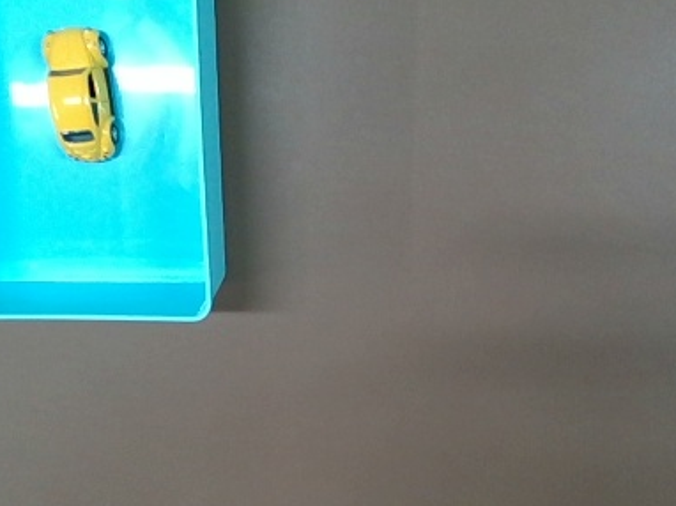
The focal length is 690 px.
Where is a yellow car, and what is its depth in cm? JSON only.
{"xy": [75, 53], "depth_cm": 54.5}
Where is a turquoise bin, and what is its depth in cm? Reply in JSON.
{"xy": [7, 227], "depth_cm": 60.6}
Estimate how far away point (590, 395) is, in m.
0.635
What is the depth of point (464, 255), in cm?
60.5
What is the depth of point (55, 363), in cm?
63.8
